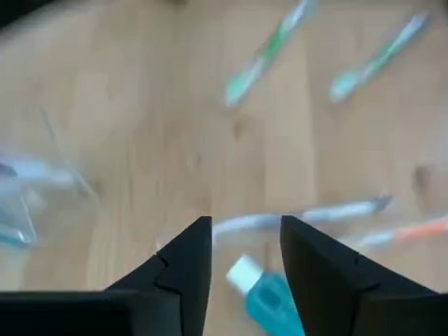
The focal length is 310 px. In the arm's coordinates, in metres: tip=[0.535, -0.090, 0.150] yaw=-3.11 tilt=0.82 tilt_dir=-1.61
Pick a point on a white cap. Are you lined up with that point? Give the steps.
White cap: at (244, 274)
Going straight down, the gripper lands at: (215, 281)
Gap right in the image: about 0.020 m
Gap up in the image: about 0.003 m
Image right, in the arm's axes = (cos(yaw), sin(yaw)) = (cos(-3.11), sin(-3.11)) = (-1.000, -0.032)
Image up, in the arm's axes = (-sin(yaw), cos(yaw)) = (0.032, -1.000)
Move = gap right * image right + gap up * image up = 0.020 * (-1.000, -0.032) + 0.003 * (0.032, -1.000) = (-0.020, -0.004) m
New position = tip + move = (0.535, -0.090) + (-0.020, -0.004) = (0.515, -0.094) m
Distance to move = sqrt((-0.020)^2 + (-0.004)^2) = 0.02040 m
Lined up (within 0.02 m)? 0.02040 >= 0.02, so no
